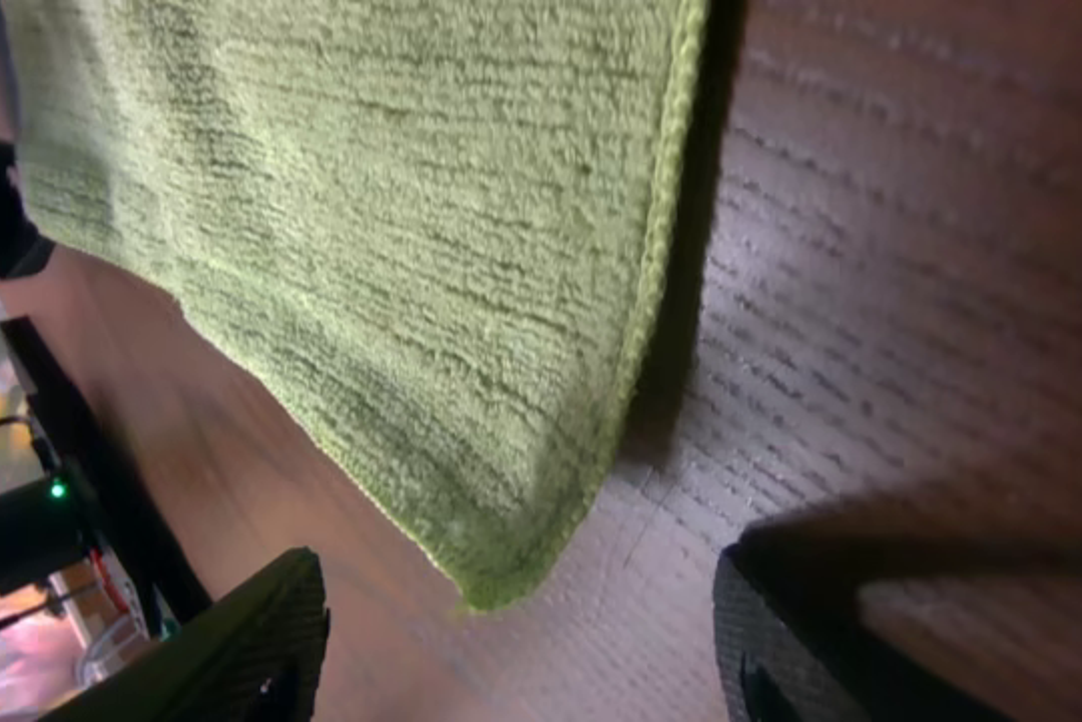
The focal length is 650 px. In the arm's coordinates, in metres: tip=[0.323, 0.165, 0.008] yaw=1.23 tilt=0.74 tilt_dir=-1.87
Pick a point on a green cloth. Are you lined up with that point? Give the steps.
Green cloth: at (373, 169)
Spot straight below the gripper: (549, 566)
Error right in the image ≈ -0.055 m
Error up in the image ≈ 0.051 m
Image right, in the arm's axes = (cos(yaw), sin(yaw)) = (cos(1.23), sin(1.23)) = (0.334, 0.942)
Image up, in the arm's axes = (-sin(yaw), cos(yaw)) = (-0.942, 0.334)
Move = error right * image right + error up * image up = -0.055 * (0.334, 0.942) + 0.051 * (-0.942, 0.334) = (-0.066, -0.035) m
Target = tip + move = (0.323, 0.165) + (-0.066, -0.035) = (0.257, 0.130) m
Distance to move = sqrt((-0.066)^2 + (-0.035)^2) = 0.075 m
Lined up (within 0.02 m)? 0.075 >= 0.02, so no
